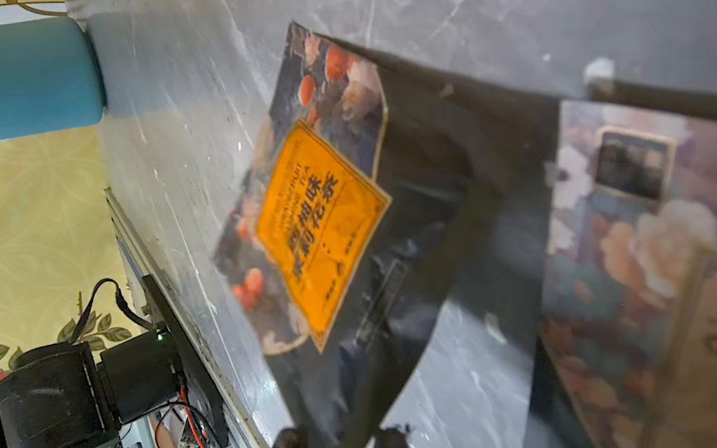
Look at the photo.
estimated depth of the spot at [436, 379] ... 5.0in
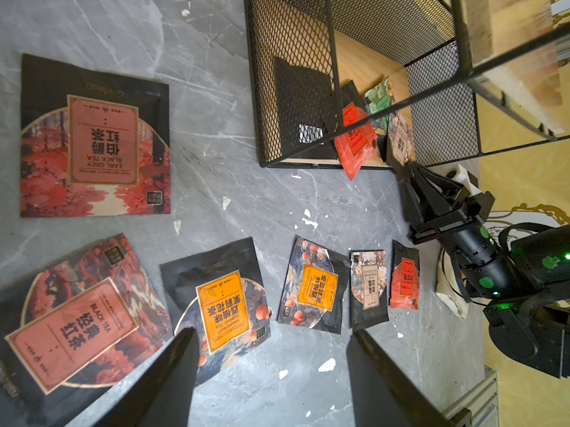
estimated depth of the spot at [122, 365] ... 5.9in
